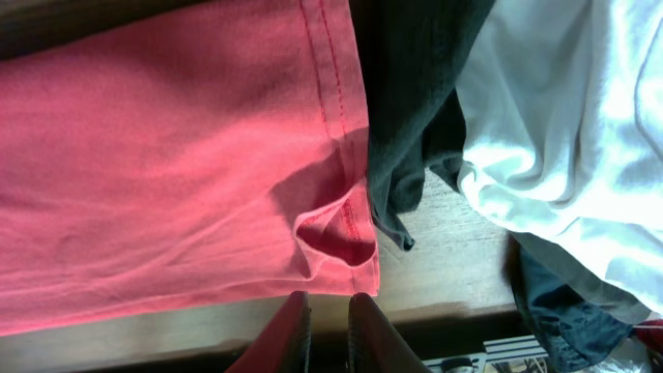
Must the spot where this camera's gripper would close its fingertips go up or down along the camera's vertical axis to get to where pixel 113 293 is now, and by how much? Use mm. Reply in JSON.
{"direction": "down", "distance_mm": 38}

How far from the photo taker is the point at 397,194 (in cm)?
14.9

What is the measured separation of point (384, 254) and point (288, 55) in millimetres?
142

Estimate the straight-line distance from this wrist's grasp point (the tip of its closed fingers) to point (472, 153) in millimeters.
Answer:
68

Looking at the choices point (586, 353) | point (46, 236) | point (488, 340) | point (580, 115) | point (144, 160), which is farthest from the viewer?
point (488, 340)

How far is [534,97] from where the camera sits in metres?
0.113

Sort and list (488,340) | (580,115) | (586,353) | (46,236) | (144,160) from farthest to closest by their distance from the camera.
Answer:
(488,340) → (586,353) → (46,236) → (144,160) → (580,115)

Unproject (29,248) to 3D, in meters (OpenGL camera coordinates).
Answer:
(-0.169, -0.035, -0.188)

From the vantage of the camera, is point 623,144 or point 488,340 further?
point 488,340

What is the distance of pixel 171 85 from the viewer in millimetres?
128

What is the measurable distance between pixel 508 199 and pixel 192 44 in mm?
146

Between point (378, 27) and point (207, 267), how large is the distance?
0.166 m

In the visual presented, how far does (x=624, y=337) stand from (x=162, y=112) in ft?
1.042

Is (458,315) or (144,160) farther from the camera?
(458,315)

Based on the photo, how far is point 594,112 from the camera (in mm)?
103

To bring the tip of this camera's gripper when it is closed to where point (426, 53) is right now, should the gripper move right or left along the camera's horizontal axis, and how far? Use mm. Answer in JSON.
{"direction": "right", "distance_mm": 31}

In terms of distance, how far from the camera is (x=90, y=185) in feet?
0.526

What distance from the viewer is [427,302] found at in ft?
0.876

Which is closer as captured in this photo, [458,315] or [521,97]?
[521,97]

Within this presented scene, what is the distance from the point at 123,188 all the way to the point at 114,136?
0.097 feet

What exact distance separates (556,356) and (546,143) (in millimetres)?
204

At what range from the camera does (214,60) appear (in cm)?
12.4

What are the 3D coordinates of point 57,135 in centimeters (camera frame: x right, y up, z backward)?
(-11.6, 2.2, -14.3)

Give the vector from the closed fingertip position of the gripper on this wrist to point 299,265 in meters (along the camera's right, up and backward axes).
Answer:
(-0.017, -0.014, -0.109)

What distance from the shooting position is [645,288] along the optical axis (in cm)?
17.1

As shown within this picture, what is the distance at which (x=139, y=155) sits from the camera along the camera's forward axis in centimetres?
14.8

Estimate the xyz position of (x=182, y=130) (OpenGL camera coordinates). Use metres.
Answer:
(-0.060, 0.023, -0.139)
